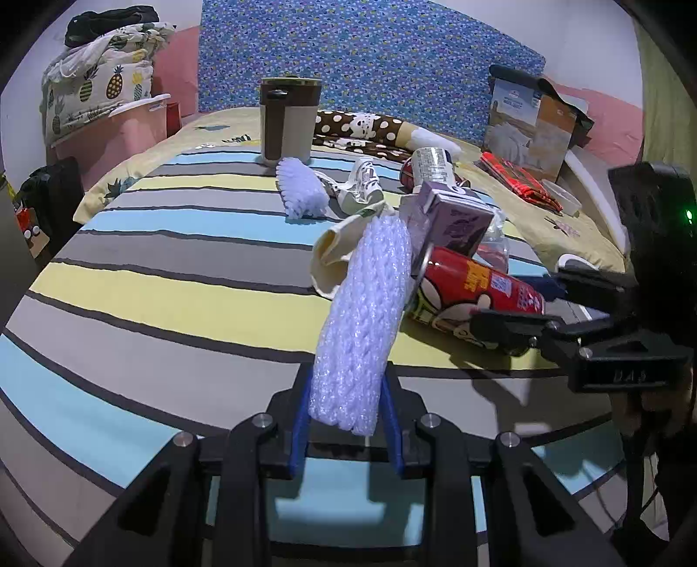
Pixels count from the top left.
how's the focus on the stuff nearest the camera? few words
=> Reasonably sharp
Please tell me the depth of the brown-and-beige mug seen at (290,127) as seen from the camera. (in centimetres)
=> 29.4 cm
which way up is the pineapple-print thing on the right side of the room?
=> The pineapple-print fabric is on the left side of the room, not the right.
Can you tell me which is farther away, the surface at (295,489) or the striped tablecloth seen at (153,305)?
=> The striped tablecloth seen at (153,305)
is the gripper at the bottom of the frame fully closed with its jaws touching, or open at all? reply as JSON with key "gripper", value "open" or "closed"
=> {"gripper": "open"}
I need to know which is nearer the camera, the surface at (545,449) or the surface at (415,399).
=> The surface at (415,399)
